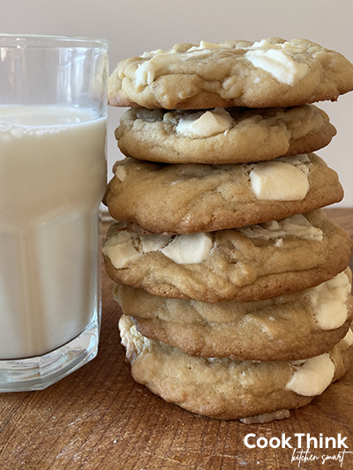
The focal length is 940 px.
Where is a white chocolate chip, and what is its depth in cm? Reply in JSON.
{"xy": [279, 181], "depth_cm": 34.9}
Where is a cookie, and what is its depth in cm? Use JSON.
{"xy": [217, 192], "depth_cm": 35.0}
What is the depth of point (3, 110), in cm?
35.9
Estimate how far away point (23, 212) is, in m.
0.36
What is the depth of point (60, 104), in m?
0.37
